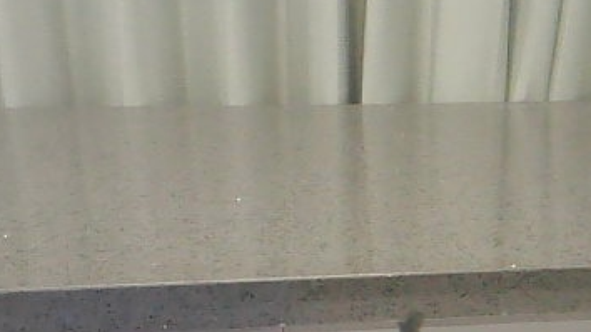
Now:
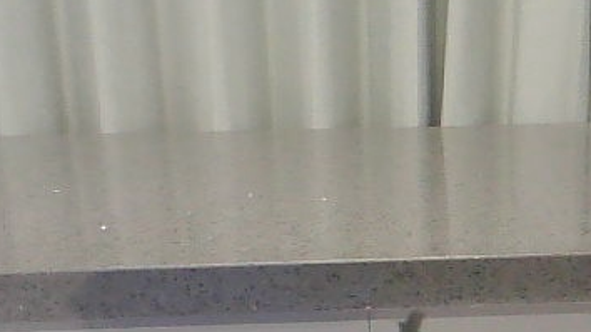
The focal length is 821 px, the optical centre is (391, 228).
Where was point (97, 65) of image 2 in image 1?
out of view
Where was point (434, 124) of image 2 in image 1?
[355, 101]
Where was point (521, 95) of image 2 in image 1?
[441, 75]
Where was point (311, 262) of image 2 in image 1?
[223, 282]
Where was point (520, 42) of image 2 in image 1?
[440, 21]
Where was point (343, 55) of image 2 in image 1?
[260, 30]
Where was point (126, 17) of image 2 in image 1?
out of view
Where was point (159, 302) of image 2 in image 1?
[66, 323]
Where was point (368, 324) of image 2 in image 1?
out of view
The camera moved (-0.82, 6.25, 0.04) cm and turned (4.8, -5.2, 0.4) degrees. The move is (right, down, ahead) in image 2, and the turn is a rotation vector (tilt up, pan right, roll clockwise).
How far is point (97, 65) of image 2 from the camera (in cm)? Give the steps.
Match in image 1: out of view, so can't triangulate
Depth by eye: about 104.0 cm
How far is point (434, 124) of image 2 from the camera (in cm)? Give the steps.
Match in image 1: (355, 101)
Lens distortion: small
Corrected for the turn = (355, 101) rotated by (-4.8, 5.2, -0.4) degrees = (429, 171)
Disparity in y = 171 - 124 = 47 px
Pixels from centre = 171 - 228 = -57 px
Depth = (focal length * move down - pixels from centre * move ahead) / disparity = (821 * 6.25 - (-57) * 0.04) / 47 = (5131.25 - (-2.28)) / 47 = 5133.53 / 47 = 109.2 cm
